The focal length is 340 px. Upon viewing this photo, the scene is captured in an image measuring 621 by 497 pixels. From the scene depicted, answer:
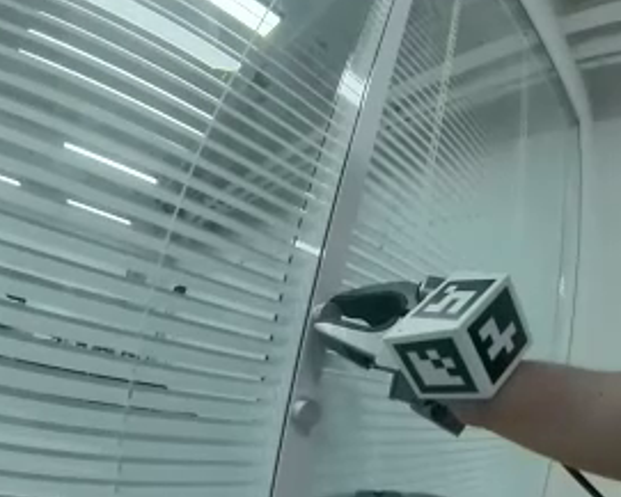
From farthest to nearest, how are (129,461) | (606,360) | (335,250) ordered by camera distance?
(606,360) → (335,250) → (129,461)

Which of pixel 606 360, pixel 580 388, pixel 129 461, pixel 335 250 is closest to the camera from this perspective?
pixel 580 388

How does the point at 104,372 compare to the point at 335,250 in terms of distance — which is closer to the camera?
the point at 104,372

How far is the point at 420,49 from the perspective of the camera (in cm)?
54.2

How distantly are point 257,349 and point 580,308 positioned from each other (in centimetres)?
96.1

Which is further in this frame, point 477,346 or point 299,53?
point 299,53

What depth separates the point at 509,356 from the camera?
0.684ft

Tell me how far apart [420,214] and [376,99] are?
174 mm

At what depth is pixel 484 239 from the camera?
568 millimetres

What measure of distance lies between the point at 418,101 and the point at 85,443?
23.57 inches

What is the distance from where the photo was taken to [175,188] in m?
0.339

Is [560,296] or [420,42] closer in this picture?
[420,42]

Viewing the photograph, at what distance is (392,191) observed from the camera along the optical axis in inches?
18.74

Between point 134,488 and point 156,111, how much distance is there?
0.355 meters

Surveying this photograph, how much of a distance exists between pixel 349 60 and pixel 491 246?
0.388m

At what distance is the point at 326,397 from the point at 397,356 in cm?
16.1

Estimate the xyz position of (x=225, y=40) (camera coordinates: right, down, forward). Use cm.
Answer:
(-10.0, -23.5, 38.3)

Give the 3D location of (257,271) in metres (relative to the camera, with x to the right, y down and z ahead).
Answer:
(-0.056, 0.023, 0.373)

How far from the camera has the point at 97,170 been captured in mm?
302

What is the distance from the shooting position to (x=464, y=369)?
203 millimetres

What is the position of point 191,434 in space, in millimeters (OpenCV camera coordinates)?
(-124, 175, 308)

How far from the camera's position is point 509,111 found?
2.245 feet

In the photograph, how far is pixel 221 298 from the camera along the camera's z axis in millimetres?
349
